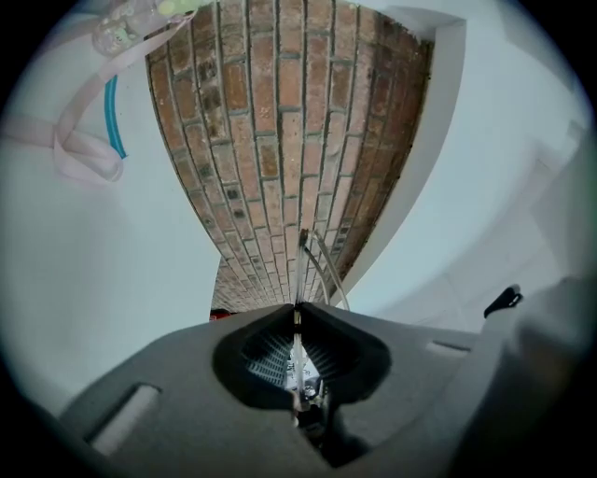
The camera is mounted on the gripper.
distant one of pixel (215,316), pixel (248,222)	pixel (215,316)
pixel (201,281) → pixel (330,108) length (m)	0.638
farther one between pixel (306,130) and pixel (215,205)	pixel (215,205)
